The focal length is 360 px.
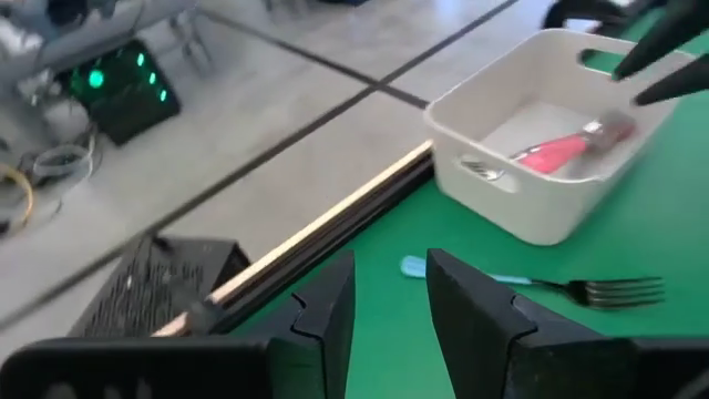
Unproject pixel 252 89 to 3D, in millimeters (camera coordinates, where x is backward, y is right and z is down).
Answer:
(-2380, -705, -759)

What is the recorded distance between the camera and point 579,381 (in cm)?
4.4

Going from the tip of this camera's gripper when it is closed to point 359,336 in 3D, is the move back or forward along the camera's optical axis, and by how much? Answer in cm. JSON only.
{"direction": "forward", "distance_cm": 15.5}

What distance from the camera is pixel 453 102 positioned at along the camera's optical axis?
0.316 meters

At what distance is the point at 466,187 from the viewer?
1.003 feet

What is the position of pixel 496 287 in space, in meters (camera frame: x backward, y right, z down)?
(-0.078, 0.030, 0.018)

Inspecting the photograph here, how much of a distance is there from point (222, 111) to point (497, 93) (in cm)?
219.5

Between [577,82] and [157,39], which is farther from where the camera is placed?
[157,39]

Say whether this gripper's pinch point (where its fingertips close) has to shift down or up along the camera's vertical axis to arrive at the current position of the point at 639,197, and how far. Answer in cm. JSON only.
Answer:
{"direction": "up", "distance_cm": 2.4}

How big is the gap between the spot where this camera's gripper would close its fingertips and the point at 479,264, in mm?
199

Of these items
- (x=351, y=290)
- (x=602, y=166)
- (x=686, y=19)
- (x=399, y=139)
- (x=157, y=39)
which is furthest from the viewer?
(x=157, y=39)

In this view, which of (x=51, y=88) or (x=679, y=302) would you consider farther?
(x=51, y=88)

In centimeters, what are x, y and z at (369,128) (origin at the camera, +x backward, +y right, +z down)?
(-185.7, 5.9, -38.9)

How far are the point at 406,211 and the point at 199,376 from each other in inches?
12.13

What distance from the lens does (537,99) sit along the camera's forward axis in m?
0.398

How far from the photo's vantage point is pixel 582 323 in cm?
24.3

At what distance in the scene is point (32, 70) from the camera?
1.900 metres

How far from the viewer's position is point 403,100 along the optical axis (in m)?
1.976

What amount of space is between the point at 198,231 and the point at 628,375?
5.633ft

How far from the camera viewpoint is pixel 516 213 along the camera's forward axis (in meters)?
0.277

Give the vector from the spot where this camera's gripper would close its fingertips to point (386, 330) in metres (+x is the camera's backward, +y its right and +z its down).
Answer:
(-0.154, 0.010, 0.075)

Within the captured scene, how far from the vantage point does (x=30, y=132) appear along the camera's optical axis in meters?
2.226

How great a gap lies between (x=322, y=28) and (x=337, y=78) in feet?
2.842

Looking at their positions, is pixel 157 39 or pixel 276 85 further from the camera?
pixel 157 39

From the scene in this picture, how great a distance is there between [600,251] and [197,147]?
2100 mm

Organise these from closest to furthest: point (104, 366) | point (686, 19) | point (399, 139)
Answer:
1. point (104, 366)
2. point (686, 19)
3. point (399, 139)

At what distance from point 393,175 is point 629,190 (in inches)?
8.11
